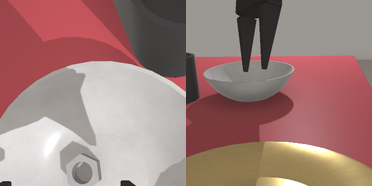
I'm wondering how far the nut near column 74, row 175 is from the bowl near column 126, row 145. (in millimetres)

50 mm

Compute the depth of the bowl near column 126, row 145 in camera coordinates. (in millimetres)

189 mm

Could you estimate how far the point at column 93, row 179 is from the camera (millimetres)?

175 mm

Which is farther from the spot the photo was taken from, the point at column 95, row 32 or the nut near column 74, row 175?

the point at column 95, row 32

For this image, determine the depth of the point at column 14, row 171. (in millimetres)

179 mm

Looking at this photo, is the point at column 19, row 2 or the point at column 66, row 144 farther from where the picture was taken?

the point at column 19, row 2

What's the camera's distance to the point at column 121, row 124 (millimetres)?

192 mm

